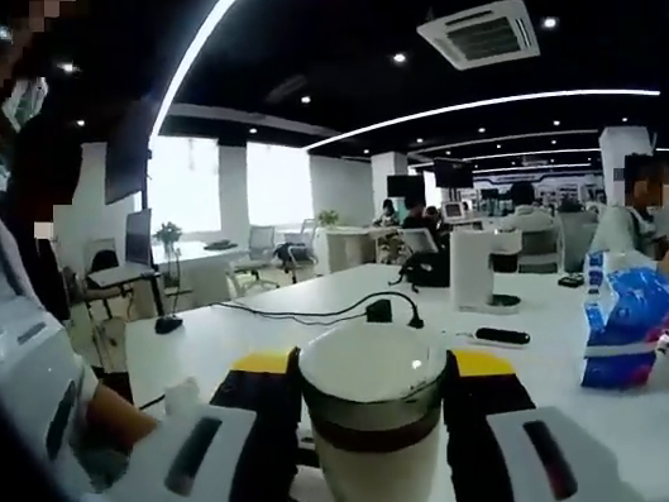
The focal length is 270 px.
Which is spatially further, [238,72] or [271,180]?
[271,180]

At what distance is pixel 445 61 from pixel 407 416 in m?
3.769

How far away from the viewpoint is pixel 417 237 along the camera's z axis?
227.9 centimetres

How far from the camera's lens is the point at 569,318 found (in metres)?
0.446

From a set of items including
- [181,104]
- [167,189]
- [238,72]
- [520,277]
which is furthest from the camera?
[167,189]

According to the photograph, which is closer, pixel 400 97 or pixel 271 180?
pixel 400 97

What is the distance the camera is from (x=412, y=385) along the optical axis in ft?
0.253

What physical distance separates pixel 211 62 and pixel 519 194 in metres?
3.820

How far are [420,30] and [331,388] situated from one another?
2687 mm

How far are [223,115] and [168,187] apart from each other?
1.559 meters

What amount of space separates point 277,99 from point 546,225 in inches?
161.79

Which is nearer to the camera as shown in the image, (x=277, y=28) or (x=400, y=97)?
(x=277, y=28)

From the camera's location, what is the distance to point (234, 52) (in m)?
2.380

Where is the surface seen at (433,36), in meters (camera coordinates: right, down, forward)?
(0.844, -1.989, 1.742)

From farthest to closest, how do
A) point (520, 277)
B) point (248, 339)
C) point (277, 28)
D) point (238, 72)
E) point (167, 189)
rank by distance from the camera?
point (167, 189)
point (238, 72)
point (277, 28)
point (520, 277)
point (248, 339)

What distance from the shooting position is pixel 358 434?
75mm

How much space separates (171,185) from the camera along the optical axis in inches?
156.86

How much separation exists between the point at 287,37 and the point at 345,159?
4.085 m

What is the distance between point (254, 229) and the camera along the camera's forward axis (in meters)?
3.862

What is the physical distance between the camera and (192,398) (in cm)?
35.1

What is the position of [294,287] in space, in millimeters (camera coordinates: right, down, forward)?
(-167, 150, 1077)

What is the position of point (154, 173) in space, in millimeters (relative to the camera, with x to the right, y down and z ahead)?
(-3180, -1239, 3730)

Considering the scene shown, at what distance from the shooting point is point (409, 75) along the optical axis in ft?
9.968
